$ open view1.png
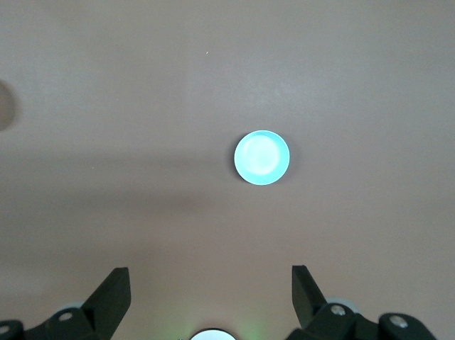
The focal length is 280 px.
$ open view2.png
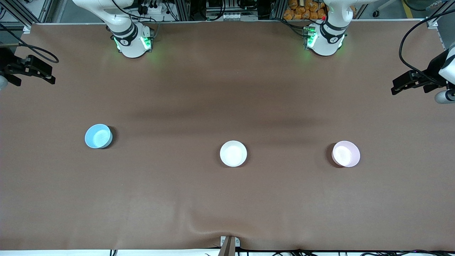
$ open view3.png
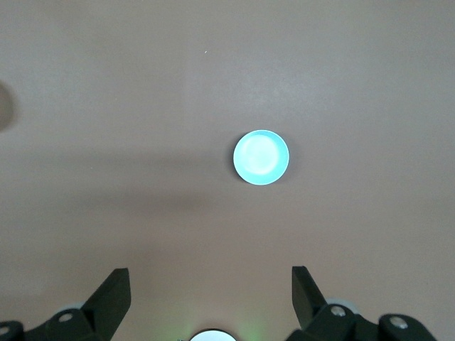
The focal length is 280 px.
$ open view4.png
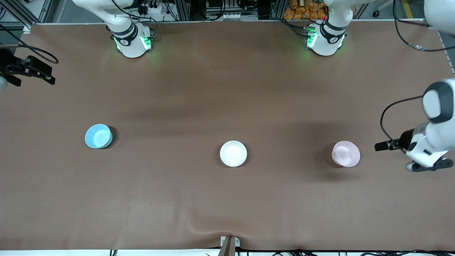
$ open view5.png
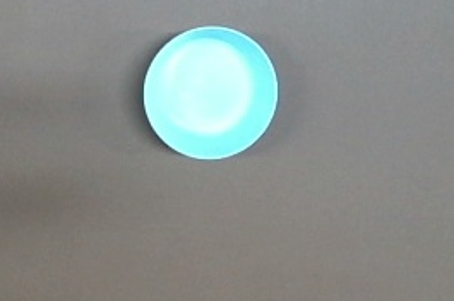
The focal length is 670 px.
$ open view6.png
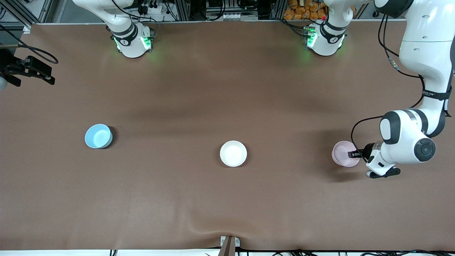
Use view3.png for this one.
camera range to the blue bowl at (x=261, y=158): 64 cm
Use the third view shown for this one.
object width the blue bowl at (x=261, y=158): 13 cm
